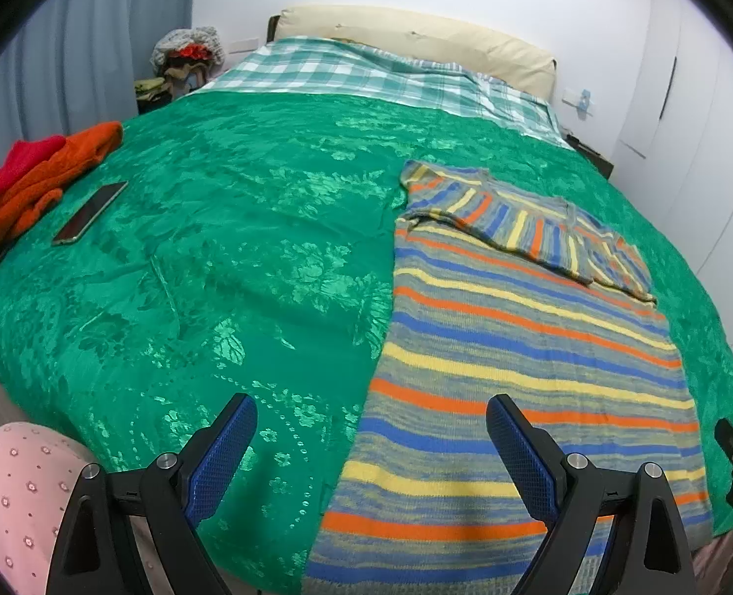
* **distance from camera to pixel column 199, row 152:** 0.43 meters.
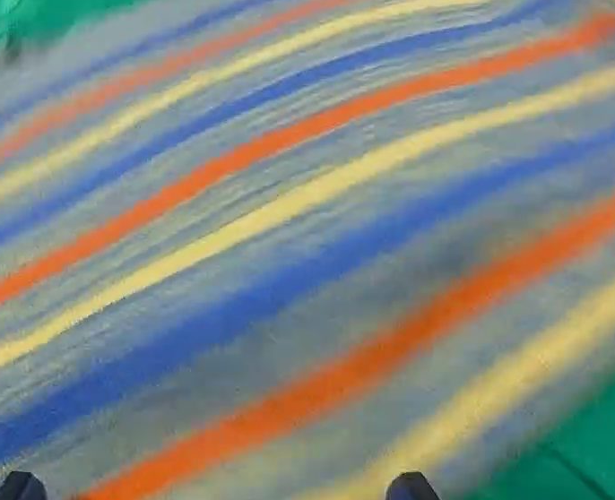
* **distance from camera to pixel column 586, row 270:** 0.16 meters.
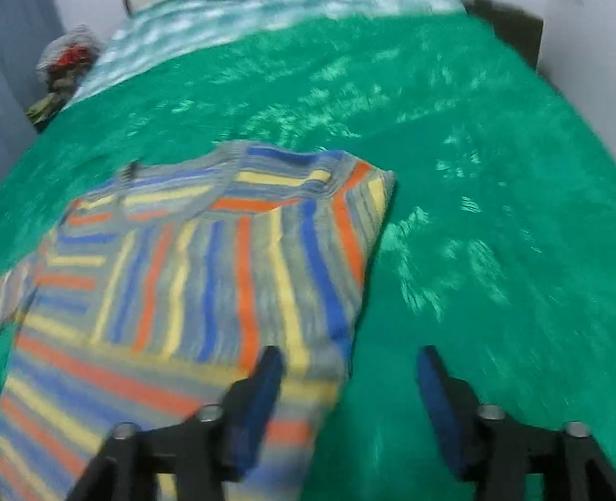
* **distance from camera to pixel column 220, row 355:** 0.18 meters.
